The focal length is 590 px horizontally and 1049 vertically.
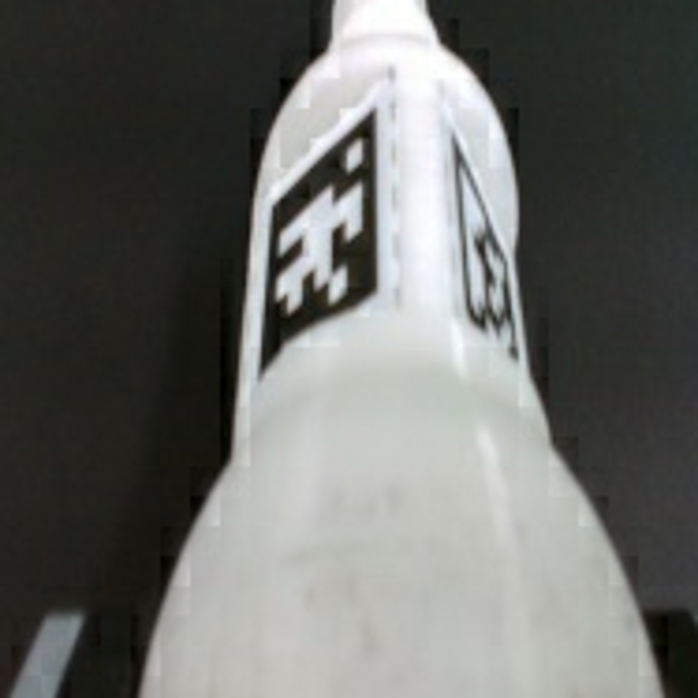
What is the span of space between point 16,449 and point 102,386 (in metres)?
0.015

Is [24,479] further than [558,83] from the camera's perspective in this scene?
No

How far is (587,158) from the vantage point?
0.151m

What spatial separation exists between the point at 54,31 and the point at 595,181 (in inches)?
5.14

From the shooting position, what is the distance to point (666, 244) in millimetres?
147

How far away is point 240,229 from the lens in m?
0.127

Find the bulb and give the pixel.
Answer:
[378,378]

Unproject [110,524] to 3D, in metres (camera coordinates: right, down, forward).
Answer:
(-0.042, 0.017, 0.104)

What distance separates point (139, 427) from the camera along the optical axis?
0.110 meters

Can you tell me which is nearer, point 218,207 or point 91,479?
point 91,479

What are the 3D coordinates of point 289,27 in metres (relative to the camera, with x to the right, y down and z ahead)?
(-0.015, -0.045, 0.145)

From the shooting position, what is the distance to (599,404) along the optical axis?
0.130 meters

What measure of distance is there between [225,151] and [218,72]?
0.013m

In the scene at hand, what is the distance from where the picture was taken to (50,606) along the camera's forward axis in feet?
0.324

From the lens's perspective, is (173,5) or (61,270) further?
(173,5)

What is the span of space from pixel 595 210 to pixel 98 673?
0.124m

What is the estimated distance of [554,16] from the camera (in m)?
0.164

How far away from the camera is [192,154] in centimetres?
13.0
